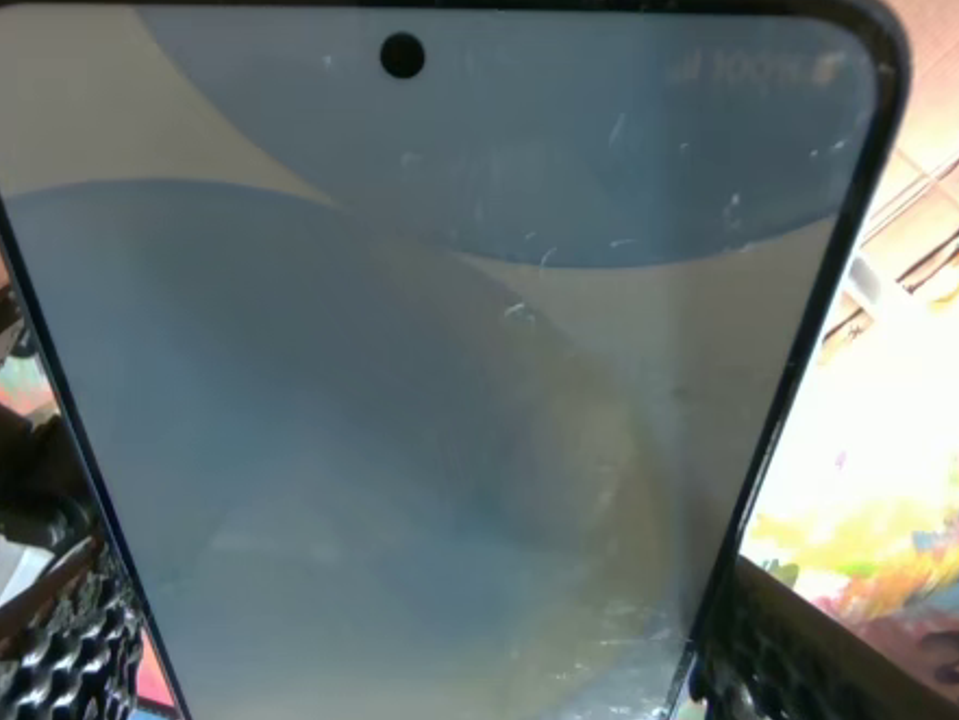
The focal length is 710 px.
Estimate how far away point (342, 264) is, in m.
0.063
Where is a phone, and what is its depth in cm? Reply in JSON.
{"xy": [427, 212], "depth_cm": 6.0}
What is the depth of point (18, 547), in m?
0.474
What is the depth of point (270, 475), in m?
0.077
